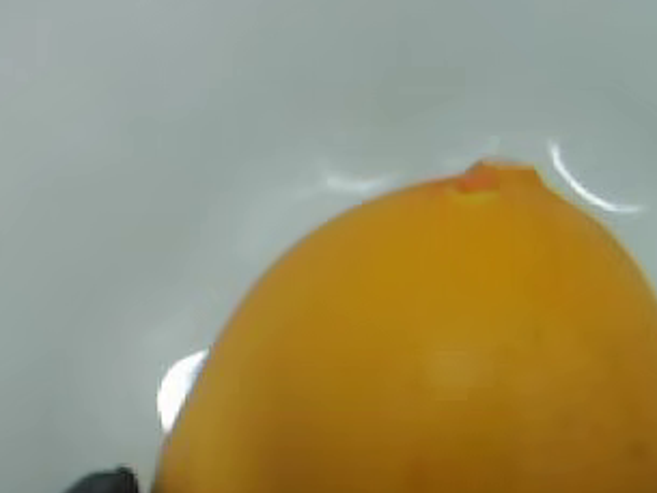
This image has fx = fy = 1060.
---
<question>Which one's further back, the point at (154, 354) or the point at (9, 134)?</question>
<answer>the point at (154, 354)</answer>
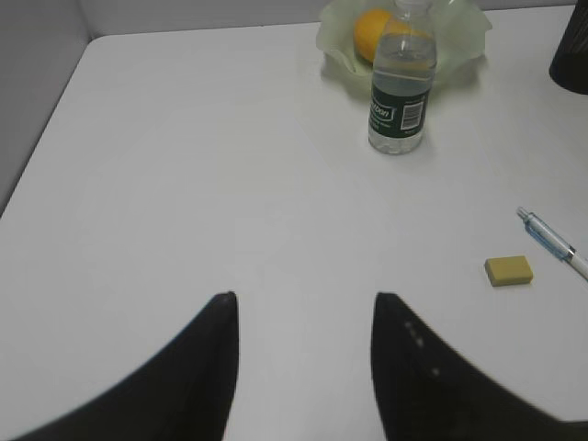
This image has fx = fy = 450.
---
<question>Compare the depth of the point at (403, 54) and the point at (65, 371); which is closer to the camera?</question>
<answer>the point at (65, 371)</answer>
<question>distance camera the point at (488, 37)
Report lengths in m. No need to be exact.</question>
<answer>0.63 m</answer>
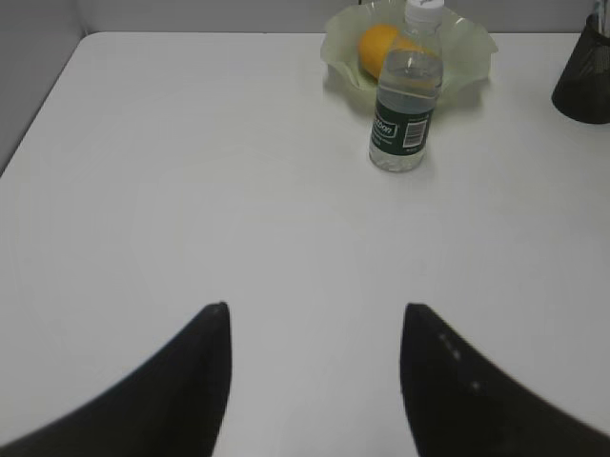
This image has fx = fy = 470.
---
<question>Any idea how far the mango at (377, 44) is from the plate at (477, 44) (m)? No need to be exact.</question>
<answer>0.13 m</answer>
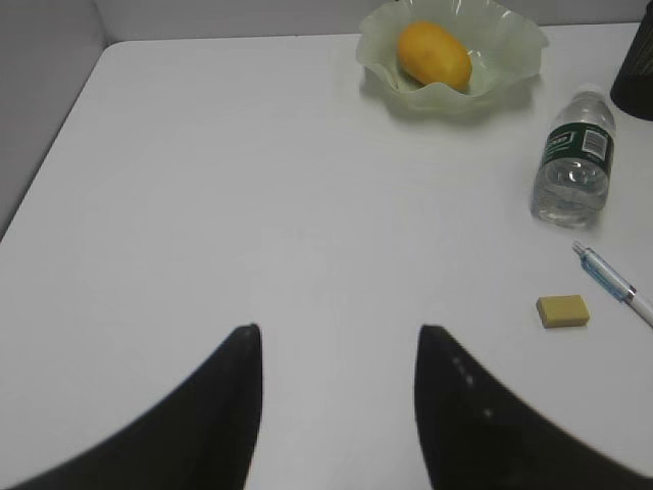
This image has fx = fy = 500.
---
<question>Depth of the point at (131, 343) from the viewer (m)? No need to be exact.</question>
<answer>0.39 m</answer>
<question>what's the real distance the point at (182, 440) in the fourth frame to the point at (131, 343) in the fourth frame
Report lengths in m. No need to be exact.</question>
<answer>0.35 m</answer>
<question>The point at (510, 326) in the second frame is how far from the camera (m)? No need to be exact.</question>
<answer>0.36 m</answer>
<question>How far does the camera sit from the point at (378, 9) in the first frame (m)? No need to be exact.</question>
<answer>0.16 m</answer>
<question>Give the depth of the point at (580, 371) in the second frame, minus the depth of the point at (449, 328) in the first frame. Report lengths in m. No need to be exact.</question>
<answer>0.24 m</answer>
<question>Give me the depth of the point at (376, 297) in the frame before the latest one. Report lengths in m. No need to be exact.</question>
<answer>0.40 m</answer>
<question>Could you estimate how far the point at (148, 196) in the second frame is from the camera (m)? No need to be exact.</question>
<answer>0.47 m</answer>
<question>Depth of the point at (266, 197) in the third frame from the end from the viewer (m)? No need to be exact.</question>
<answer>0.46 m</answer>
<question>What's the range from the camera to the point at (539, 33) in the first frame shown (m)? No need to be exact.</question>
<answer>0.17 m</answer>
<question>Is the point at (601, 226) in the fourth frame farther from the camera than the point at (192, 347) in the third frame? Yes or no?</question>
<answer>yes</answer>
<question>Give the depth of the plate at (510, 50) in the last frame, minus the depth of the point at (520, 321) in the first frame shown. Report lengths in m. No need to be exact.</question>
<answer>0.49 m</answer>
